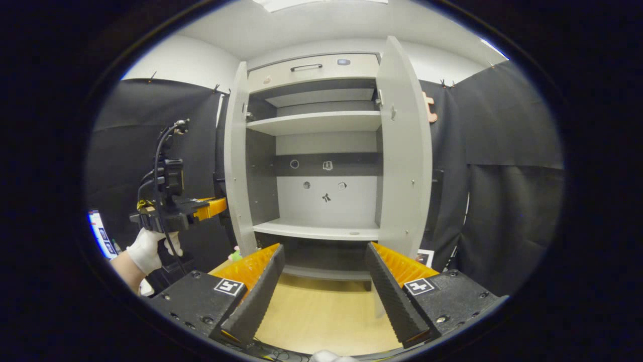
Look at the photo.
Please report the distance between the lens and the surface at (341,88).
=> 526 mm.
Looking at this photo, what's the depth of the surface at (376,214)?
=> 785 mm.
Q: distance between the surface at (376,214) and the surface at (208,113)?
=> 1442 mm.
